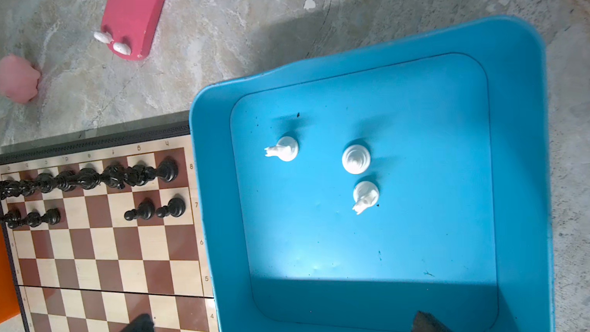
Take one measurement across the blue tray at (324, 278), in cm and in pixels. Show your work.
True size ≈ 18.3 cm
Opposite edges: (202, 218), (549, 205)
Size in the image = √((549 − 202)² + (218 − 205)²) = 347 px
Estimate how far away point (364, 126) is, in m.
0.189
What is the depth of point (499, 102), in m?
0.154
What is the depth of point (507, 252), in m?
0.159
